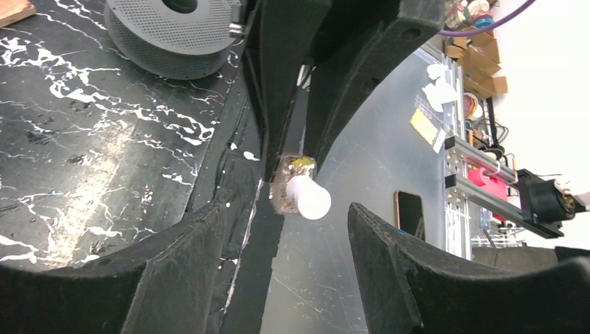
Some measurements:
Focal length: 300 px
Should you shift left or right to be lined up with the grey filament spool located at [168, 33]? Left.
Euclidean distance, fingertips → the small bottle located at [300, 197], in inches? 0.6 in.
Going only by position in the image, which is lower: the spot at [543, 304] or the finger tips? The spot at [543, 304].
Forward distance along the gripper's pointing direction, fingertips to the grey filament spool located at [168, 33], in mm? 333 mm.
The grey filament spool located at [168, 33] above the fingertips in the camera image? Yes.
